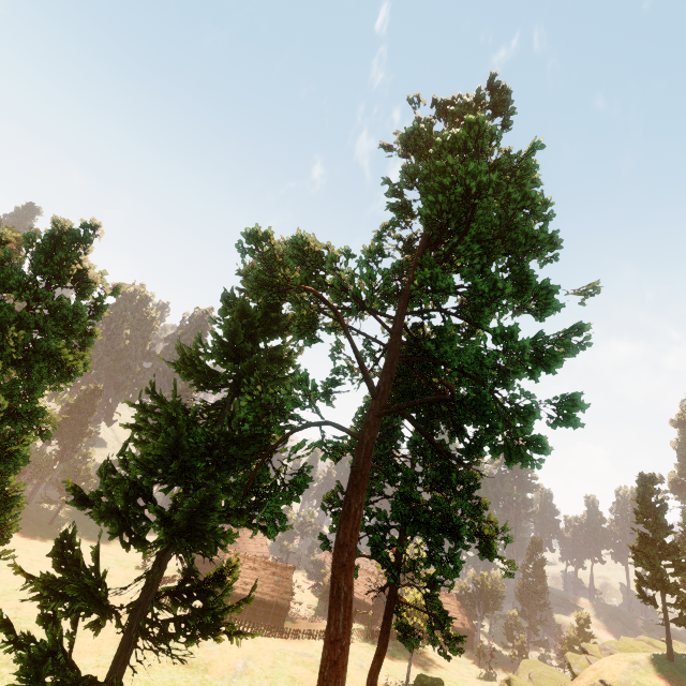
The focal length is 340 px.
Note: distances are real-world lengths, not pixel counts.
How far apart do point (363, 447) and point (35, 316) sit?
1324 centimetres

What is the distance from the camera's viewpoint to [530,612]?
7475 centimetres

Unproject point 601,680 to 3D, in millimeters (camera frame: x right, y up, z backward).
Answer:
(21945, -28578, -29078)

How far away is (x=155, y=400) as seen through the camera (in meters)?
17.4

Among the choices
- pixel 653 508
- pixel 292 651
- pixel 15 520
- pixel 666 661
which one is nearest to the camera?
pixel 15 520

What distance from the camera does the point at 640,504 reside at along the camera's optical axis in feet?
120

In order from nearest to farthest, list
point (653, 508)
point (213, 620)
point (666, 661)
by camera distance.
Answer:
point (213, 620) < point (666, 661) < point (653, 508)

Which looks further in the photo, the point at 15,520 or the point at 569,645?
the point at 569,645

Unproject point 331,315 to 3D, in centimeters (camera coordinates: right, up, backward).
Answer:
(-60, 146, -1834)

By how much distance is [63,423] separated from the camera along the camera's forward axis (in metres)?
68.4

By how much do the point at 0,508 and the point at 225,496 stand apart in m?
10.1

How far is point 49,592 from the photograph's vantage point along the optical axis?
12367 mm

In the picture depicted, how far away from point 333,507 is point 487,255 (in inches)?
647

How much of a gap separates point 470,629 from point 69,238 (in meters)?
89.7

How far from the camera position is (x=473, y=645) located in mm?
67750

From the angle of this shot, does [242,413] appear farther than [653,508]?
No

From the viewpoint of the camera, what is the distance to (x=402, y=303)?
17.4m

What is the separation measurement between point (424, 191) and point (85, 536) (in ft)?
277

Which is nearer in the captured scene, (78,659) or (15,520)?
(15,520)

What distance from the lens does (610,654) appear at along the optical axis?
3409cm

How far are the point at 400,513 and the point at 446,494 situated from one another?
5.74m

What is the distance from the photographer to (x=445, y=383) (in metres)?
9.34

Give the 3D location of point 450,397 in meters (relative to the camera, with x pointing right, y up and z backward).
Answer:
(3.34, -1.68, -10.64)
